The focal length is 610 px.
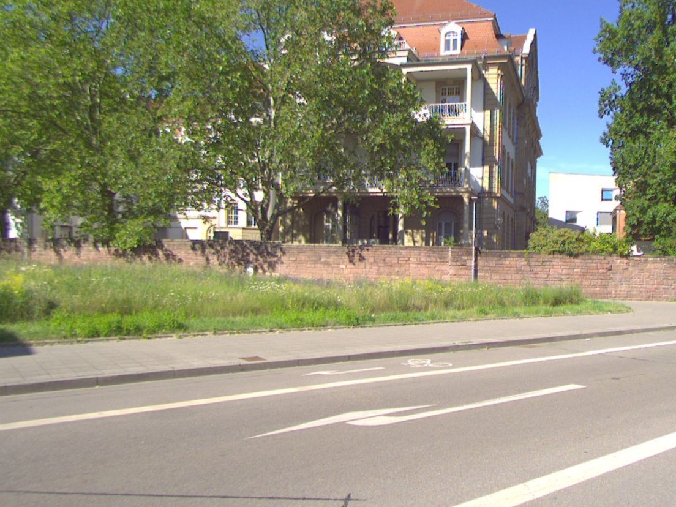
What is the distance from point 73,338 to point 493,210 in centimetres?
3415

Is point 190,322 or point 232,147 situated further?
point 232,147

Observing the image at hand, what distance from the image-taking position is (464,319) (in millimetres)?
15944

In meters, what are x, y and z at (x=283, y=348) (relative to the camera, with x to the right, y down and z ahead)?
(-0.92, 1.60, 10.79)

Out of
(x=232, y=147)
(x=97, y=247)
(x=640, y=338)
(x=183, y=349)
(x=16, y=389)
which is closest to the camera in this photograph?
(x=16, y=389)

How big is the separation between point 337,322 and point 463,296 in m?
6.41

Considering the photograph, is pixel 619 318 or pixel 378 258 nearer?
pixel 619 318

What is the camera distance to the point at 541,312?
18248mm

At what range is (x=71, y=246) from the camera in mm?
39707

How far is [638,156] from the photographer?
37.3 m

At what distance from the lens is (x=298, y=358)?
1006cm

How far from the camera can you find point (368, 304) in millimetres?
16752

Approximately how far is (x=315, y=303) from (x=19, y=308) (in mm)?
6348

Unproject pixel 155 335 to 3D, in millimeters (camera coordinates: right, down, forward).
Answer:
(-3330, 1479, 11726)

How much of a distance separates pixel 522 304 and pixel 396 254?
11.4 meters

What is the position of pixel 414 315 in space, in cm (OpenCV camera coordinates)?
(199, 153, 1550)

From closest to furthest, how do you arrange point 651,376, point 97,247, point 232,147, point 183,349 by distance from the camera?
point 651,376 → point 183,349 → point 232,147 → point 97,247

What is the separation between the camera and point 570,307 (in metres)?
19.4

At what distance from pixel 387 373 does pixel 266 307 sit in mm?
6374

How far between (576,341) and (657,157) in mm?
29510

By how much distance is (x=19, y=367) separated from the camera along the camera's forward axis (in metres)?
8.79

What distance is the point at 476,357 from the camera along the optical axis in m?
10.8

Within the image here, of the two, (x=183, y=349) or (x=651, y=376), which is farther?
(x=183, y=349)
